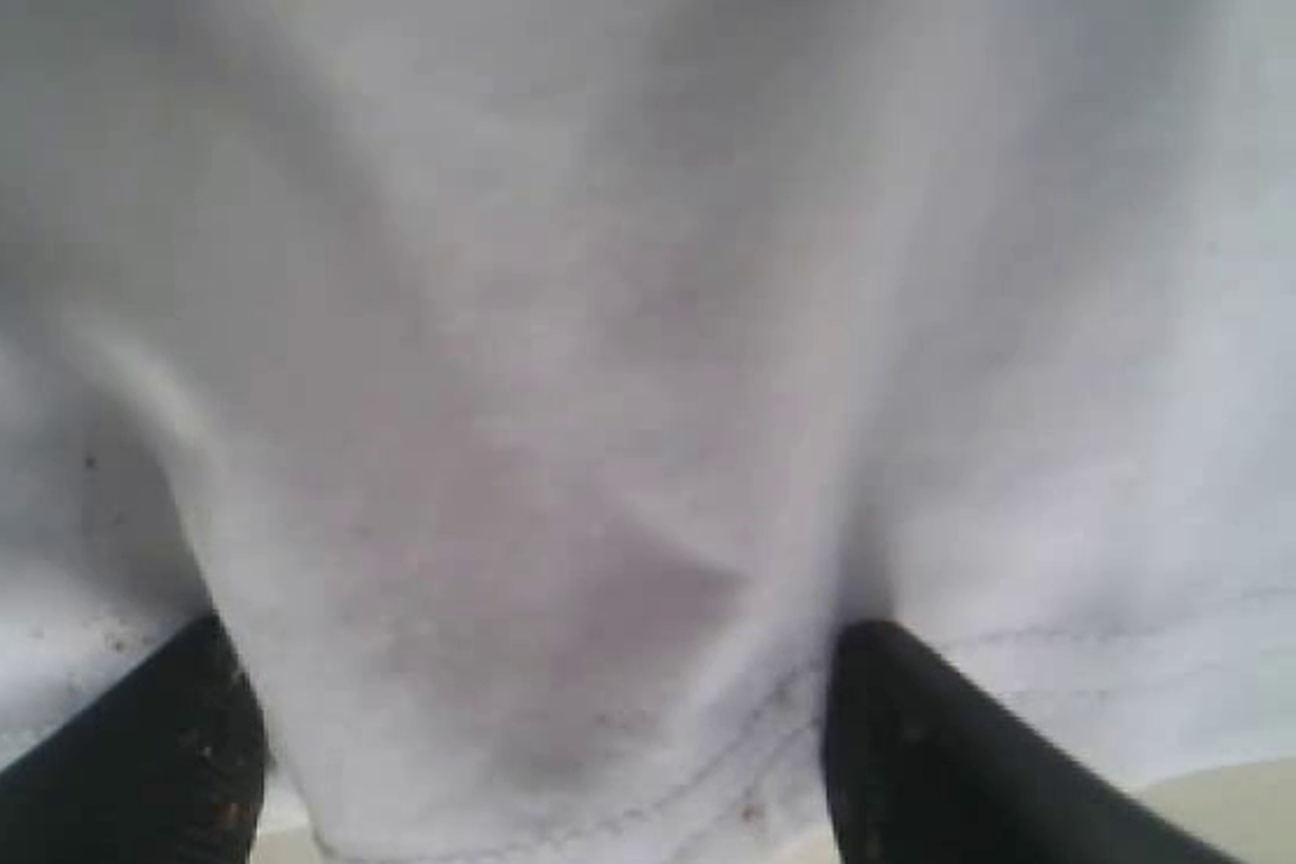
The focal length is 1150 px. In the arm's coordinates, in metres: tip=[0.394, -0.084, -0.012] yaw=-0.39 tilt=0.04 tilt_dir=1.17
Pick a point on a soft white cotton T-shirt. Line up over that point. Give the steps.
Soft white cotton T-shirt: at (540, 290)
Going straight down, the gripper lands at: (539, 645)
Gap right in the image: about 0.000 m
Gap up in the image: about 0.040 m
Image right, in the arm's axes = (cos(yaw), sin(yaw)) = (cos(-0.39), sin(-0.39)) = (0.925, -0.380)
Image up, in the arm's axes = (-sin(yaw), cos(yaw)) = (0.380, 0.925)
Move = gap right * image right + gap up * image up = 0.000 * (0.925, -0.380) + 0.040 * (0.380, 0.925) = (0.015, 0.037) m
New position = tip + move = (0.394, -0.084) + (0.015, 0.037) = (0.409, -0.047) m
Distance to move = sqrt(0.015^2 + 0.037^2) = 0.040 m
Already lined up (within 0.02 m)? 0.040 >= 0.02, so no
